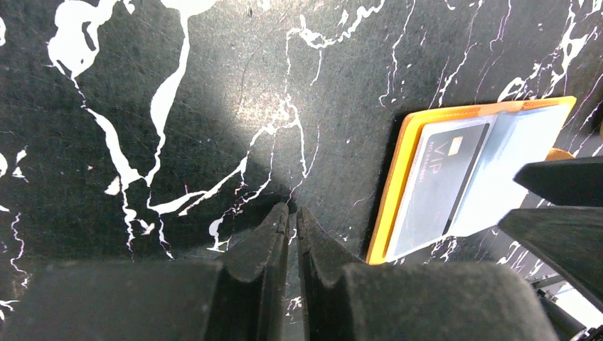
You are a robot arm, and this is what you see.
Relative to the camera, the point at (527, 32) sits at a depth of 16.5 centimeters.
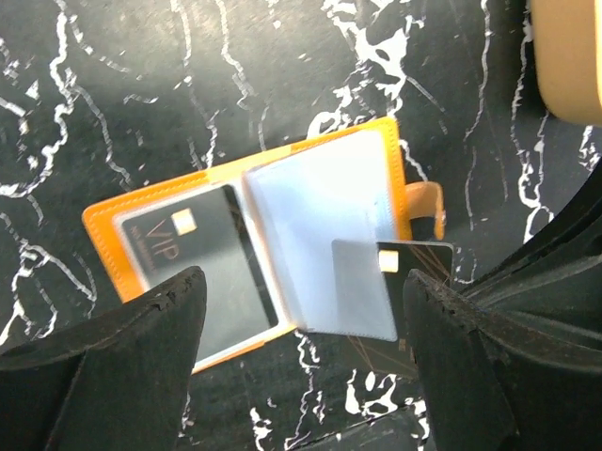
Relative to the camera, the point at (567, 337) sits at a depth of 15.9 centimeters.
